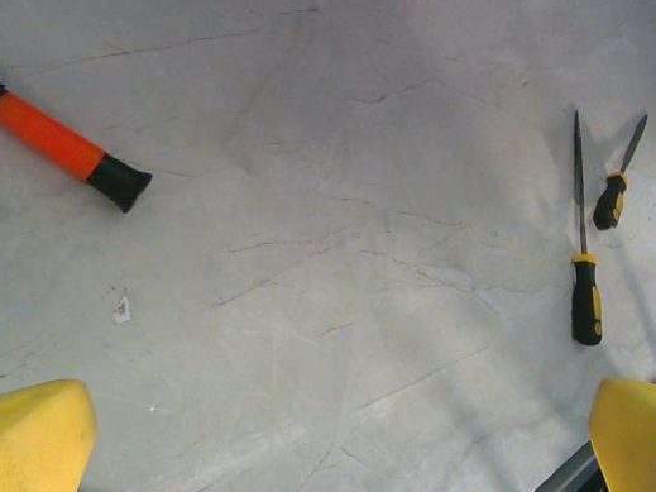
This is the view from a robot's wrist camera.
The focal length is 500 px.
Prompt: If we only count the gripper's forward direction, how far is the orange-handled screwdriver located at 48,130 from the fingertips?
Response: 0.08m.

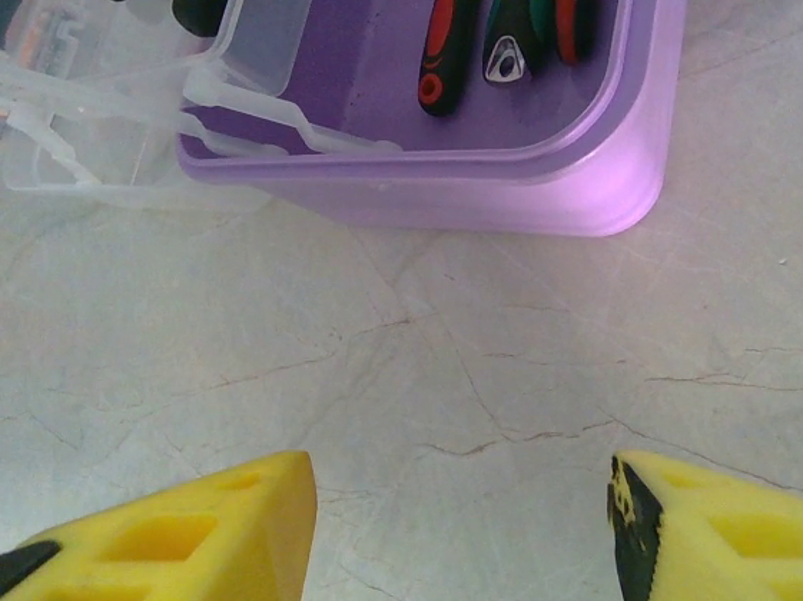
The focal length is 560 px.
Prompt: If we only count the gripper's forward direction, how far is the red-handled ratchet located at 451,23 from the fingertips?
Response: 0.17m.

